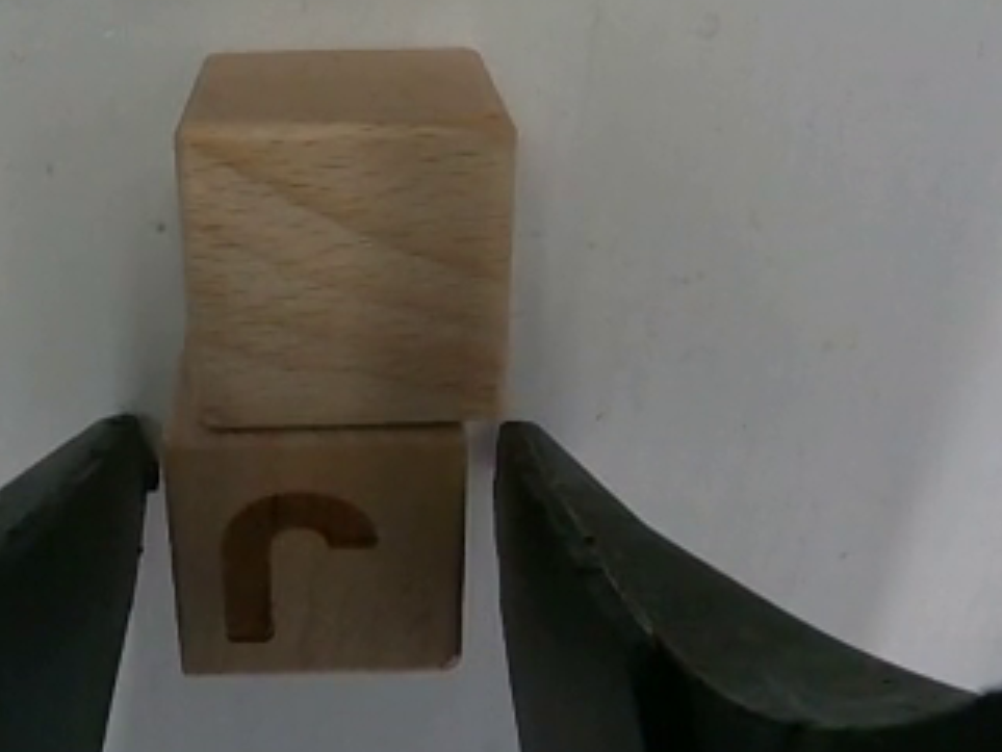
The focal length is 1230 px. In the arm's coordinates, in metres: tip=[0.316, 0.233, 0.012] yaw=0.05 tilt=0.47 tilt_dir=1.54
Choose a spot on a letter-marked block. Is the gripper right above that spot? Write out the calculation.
Letter-marked block: pixel (323, 547)
Spot straight below the gripper: (315, 445)
Offset right in the picture ≈ 0.001 m
Offset up in the picture ≈ 0.005 m (as if seen from straight overhead; perspective puts the point's pixel below the landing spot)
Picture right, in the arm's axes = (cos(yaw), sin(yaw)) = (cos(0.05), sin(0.05)) = (0.999, 0.050)
Picture up, in the arm's axes = (-sin(yaw), cos(yaw)) = (-0.050, 0.999)
Move = offset right × picture right + offset up × picture up = 0.001 × (0.999, 0.050) + 0.005 × (-0.050, 0.999) = (0.001, 0.005) m
Goal = tip + move = (0.316, 0.233) + (0.001, 0.005) = (0.317, 0.238) m
Distance to move = √(0.001² + 0.005²) = 0.005 m
Lined up (within 0.02 m)? 0.005 < 0.02, so yes
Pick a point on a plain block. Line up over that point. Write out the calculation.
Plain block: pixel (344, 257)
Spot straight below the gripper: (315, 445)
Offset right in the picture ≈ 0.003 m
Offset up in the picture ≈ 0.037 m
Picture right, in the arm's axes = (cos(yaw), sin(yaw)) = (cos(0.05), sin(0.05)) = (0.999, 0.050)
Picture up, in the arm's axes = (-sin(yaw), cos(yaw)) = (-0.050, 0.999)
Move = offset right × picture right + offset up × picture up = 0.003 × (0.999, 0.050) + 0.037 × (-0.050, 0.999) = (0.001, 0.037) m
Goal = tip + move = (0.316, 0.233) + (0.001, 0.037) = (0.317, 0.270) m
Distance to move = √(0.001² + 0.037²) = 0.037 m
Lined up to begin with (within 0.02 m)? 0.037 ≥ 0.02, so no
